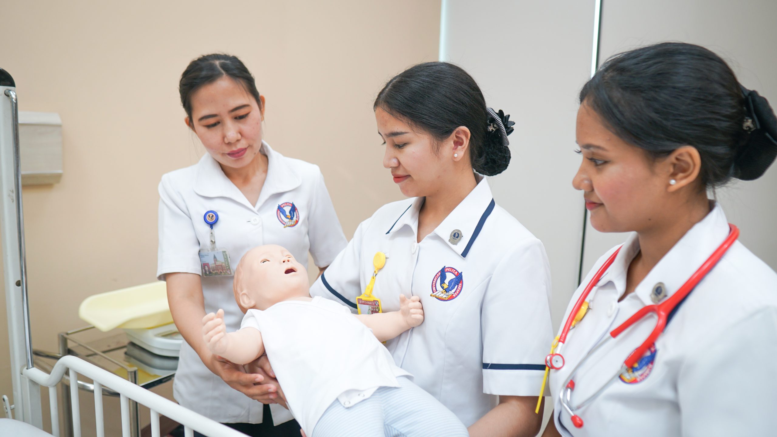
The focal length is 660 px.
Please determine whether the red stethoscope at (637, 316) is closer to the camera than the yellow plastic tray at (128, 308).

yes

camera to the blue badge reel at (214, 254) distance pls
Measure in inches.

51.2

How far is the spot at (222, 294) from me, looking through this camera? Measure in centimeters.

133.4

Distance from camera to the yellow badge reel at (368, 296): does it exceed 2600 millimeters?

no

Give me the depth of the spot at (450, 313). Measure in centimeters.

103.3

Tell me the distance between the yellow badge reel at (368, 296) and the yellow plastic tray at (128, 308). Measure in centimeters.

72.1

